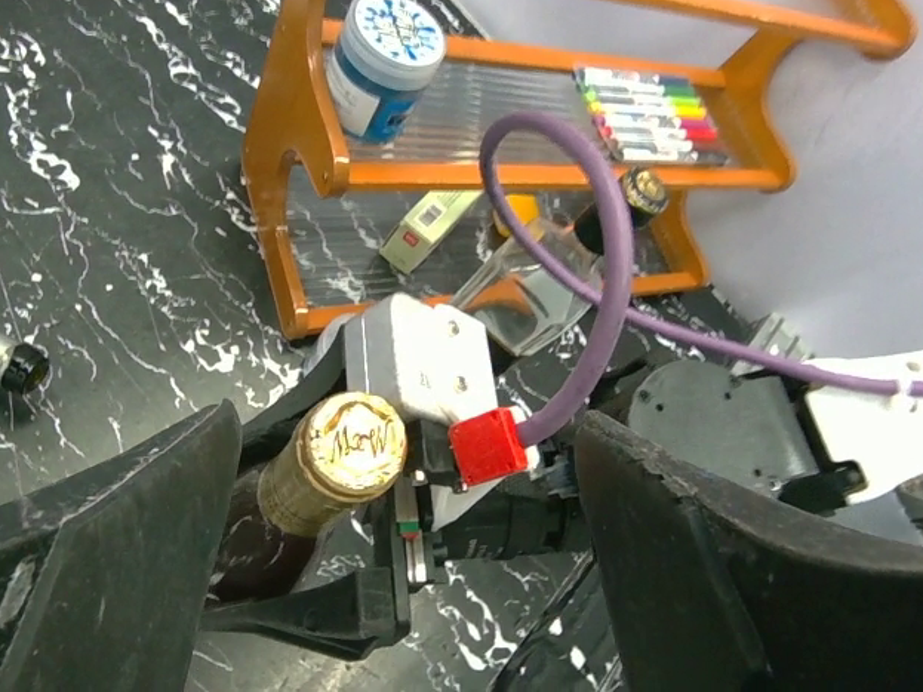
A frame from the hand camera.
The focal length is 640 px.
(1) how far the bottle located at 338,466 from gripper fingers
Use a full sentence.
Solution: The separation between the fingertips and the bottle located at 338,466 measures 3.1 centimeters.
